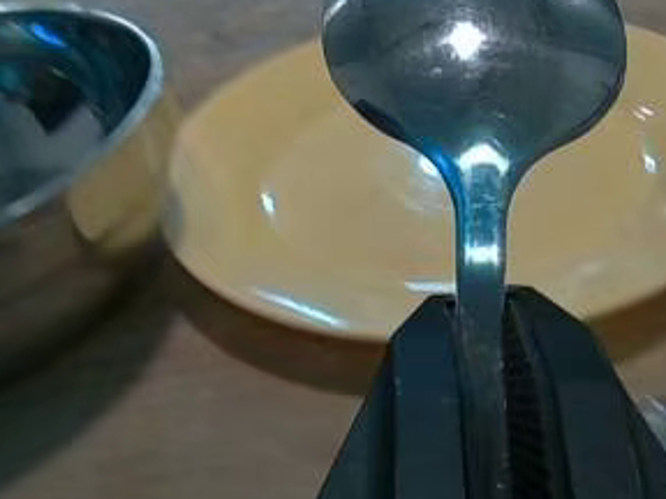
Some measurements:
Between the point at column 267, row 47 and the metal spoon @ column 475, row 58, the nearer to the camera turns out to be the metal spoon @ column 475, row 58.
